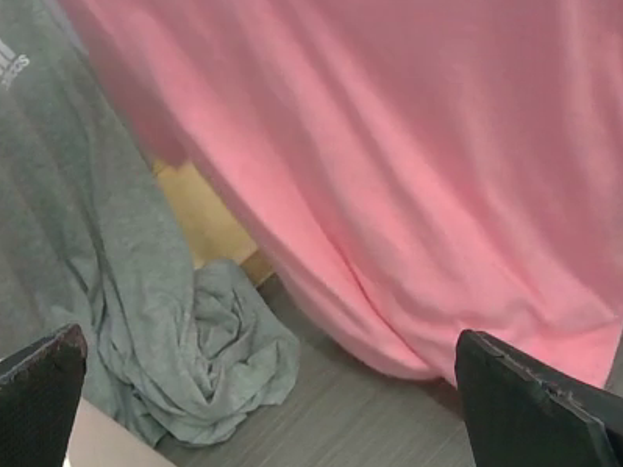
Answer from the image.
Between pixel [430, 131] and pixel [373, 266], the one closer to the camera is pixel [430, 131].
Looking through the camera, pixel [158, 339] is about 53 centimetres away.
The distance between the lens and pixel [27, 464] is 11 centimetres.
